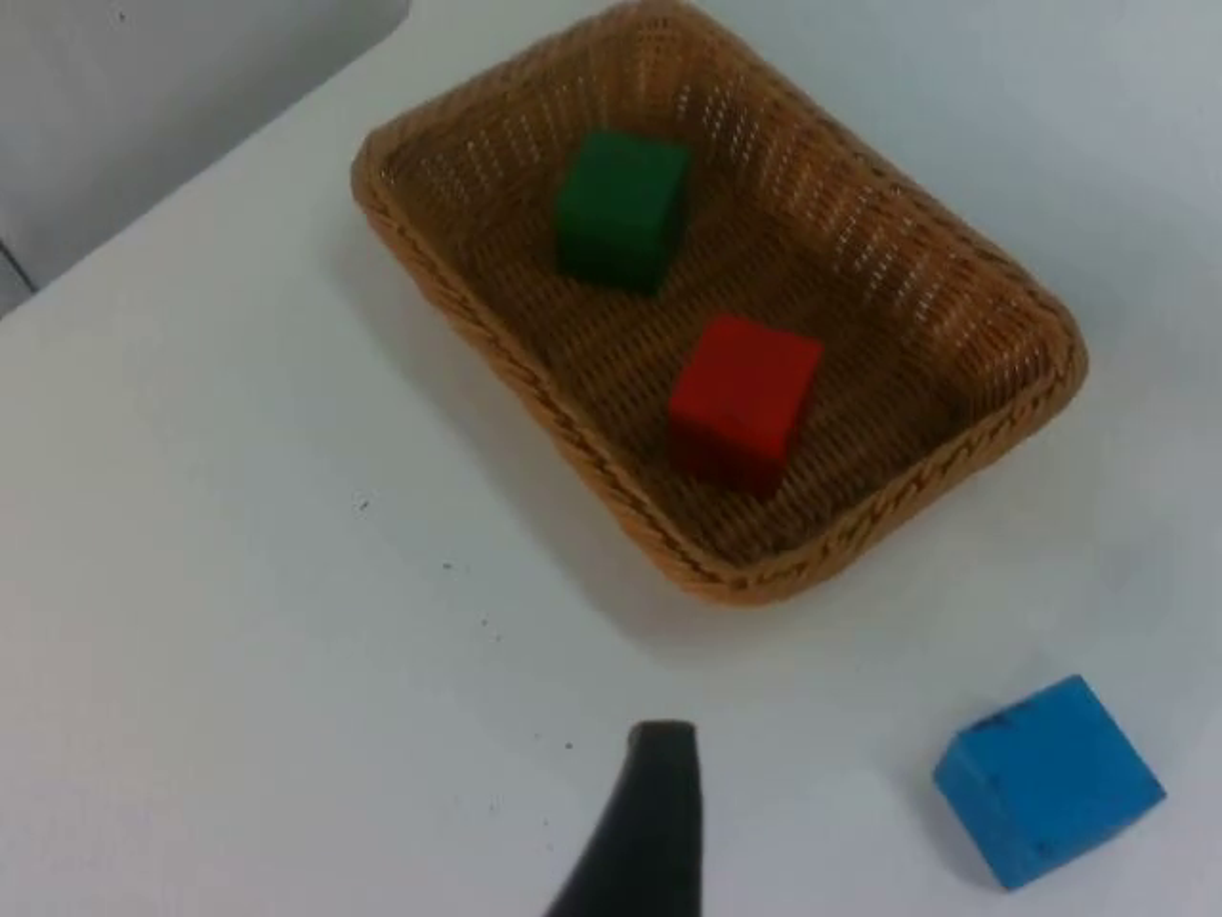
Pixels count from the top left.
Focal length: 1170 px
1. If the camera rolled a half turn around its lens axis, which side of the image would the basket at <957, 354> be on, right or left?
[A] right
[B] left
B
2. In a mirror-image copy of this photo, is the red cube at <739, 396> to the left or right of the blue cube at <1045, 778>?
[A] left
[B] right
B
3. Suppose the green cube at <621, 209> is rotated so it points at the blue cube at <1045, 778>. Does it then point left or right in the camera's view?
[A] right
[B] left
A
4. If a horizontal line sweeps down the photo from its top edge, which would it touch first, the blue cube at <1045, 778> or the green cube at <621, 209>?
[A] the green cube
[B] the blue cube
A
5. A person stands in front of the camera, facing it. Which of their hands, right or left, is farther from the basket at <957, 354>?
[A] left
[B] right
B
